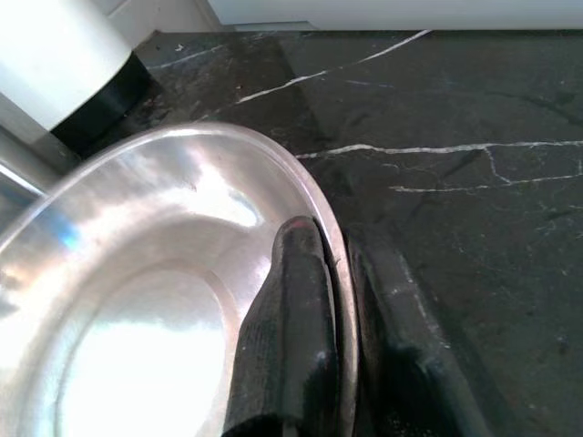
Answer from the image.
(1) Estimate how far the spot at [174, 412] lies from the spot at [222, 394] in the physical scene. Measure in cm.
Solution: 1.9cm
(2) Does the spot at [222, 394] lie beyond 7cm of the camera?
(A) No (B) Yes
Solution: B
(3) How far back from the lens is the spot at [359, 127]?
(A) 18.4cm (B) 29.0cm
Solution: A
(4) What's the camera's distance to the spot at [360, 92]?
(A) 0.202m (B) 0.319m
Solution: A
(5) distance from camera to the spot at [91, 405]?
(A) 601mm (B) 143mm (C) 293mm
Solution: B
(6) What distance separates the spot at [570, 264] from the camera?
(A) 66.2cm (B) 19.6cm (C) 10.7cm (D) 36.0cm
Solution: C
